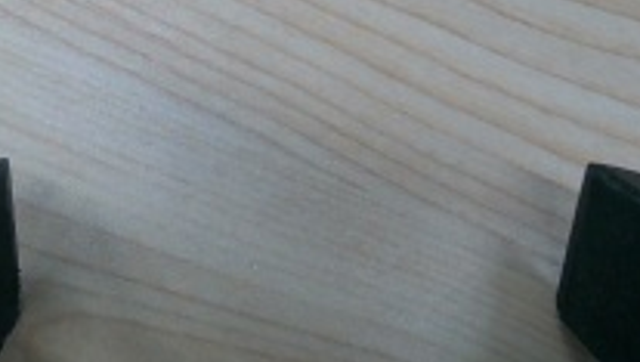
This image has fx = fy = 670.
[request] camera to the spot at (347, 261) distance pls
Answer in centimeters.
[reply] Around 10.6 centimeters.
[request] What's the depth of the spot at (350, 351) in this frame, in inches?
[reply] Around 3.9 inches.
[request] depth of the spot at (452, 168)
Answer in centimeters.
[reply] Around 11.6 centimeters.
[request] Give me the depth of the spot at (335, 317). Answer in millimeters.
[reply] Around 102 millimeters.
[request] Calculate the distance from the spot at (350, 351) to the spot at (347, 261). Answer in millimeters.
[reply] Around 14 millimeters.
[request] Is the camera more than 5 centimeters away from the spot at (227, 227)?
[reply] Yes.
